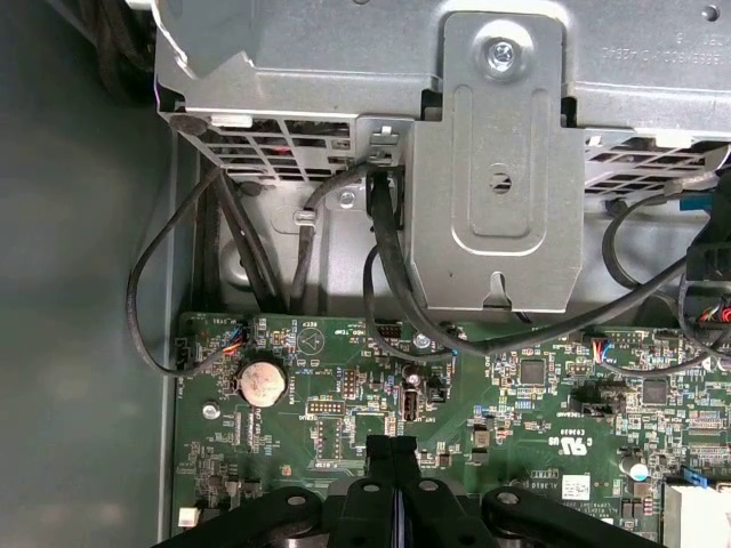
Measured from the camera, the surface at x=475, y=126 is 0.13 metres away.
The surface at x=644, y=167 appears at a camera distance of 0.17 metres.
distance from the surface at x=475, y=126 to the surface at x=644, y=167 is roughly 0.08 metres
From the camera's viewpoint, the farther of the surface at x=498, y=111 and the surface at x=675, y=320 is the surface at x=675, y=320.
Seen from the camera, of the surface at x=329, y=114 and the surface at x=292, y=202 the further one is the surface at x=292, y=202.
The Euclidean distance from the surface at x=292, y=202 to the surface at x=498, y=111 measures 0.12 metres.
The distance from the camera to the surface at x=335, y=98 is 0.13 metres.
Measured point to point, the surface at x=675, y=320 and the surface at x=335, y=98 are 0.20 metres apart.
